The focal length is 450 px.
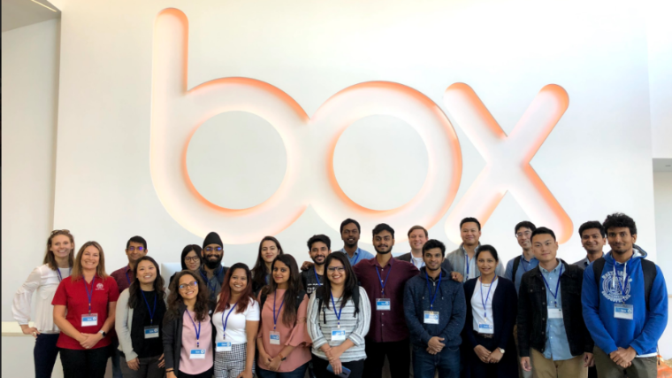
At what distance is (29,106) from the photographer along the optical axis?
4.83 m

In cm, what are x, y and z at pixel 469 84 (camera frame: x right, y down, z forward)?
(147, -115, 495)

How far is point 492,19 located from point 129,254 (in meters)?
4.42

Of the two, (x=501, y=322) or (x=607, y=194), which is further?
(x=607, y=194)

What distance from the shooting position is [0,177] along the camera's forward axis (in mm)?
1068

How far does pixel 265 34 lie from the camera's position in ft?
15.9

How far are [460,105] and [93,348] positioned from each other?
4165mm

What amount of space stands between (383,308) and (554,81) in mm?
3482

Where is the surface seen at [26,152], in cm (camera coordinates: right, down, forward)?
(-330, -39, 478)

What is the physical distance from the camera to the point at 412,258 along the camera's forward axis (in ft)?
12.3

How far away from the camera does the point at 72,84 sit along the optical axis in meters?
4.70

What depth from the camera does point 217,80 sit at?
4.79 m

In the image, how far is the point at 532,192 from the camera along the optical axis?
4.95 m

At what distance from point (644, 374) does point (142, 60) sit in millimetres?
5060

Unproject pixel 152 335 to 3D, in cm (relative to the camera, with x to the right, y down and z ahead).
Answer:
(-124, 99, 303)

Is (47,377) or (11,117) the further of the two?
(11,117)

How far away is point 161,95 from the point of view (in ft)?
15.7

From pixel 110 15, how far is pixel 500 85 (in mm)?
4320

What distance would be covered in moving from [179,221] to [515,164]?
12.2 feet

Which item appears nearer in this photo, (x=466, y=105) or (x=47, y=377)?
(x=47, y=377)

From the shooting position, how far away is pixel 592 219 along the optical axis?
4875mm
